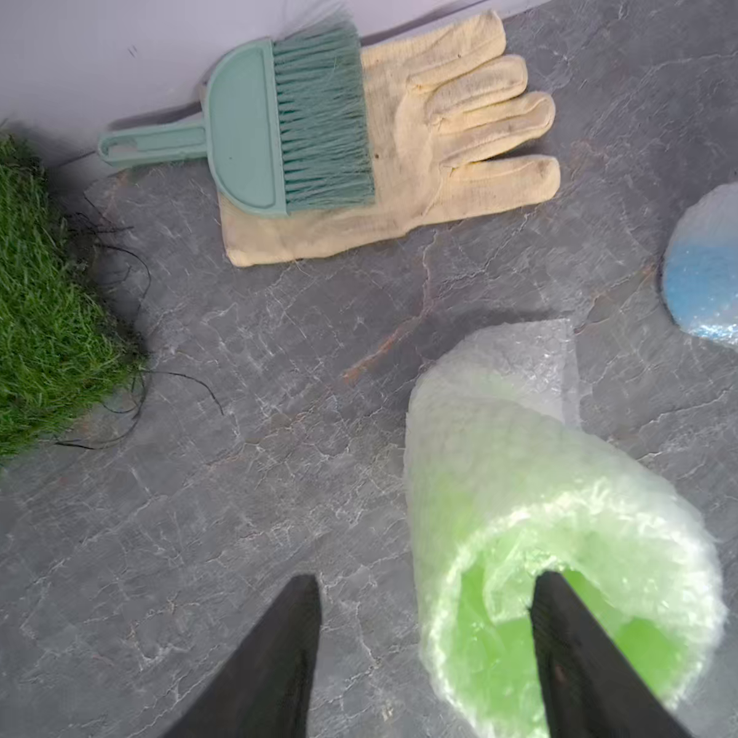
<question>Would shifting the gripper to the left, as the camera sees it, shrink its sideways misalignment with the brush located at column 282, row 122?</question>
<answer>yes</answer>
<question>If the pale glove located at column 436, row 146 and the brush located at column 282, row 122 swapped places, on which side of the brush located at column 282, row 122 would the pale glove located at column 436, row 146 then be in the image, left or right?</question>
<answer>left</answer>
